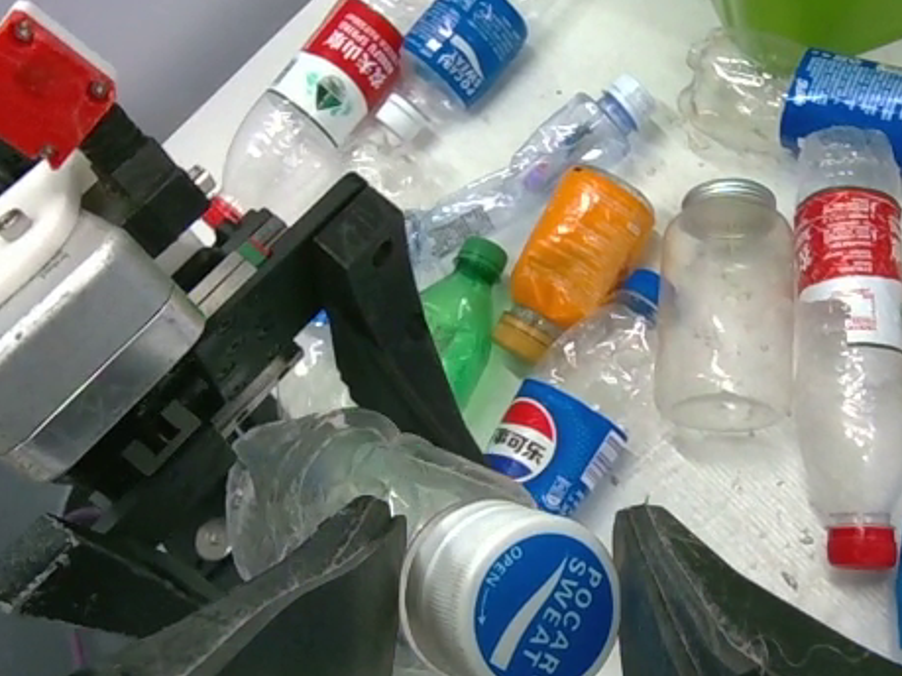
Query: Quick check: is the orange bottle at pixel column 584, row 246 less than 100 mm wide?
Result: yes
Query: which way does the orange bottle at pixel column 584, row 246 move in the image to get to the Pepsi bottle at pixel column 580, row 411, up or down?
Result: down
